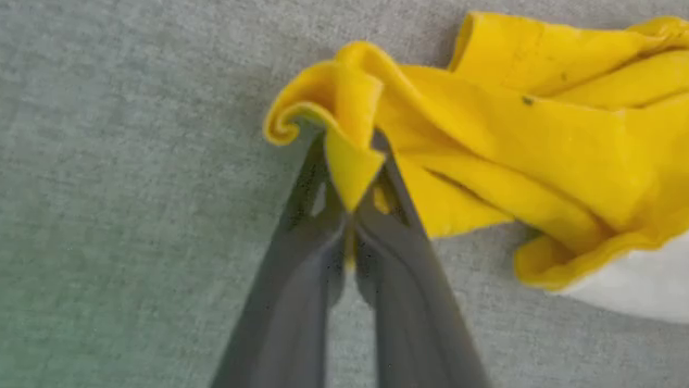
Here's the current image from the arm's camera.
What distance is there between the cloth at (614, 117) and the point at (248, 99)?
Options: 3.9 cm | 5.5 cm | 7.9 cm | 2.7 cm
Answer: 7.9 cm
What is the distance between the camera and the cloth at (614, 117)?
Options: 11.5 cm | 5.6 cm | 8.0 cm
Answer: 11.5 cm
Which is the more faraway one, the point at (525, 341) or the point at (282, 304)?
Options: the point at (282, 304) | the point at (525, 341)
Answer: the point at (525, 341)
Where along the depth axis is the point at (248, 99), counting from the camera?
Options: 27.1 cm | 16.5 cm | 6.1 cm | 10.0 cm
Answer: 10.0 cm
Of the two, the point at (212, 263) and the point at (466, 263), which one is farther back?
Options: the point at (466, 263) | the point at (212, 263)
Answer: the point at (466, 263)
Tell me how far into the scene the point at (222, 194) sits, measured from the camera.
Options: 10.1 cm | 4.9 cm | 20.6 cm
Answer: 10.1 cm
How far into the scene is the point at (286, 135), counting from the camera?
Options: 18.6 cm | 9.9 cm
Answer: 9.9 cm
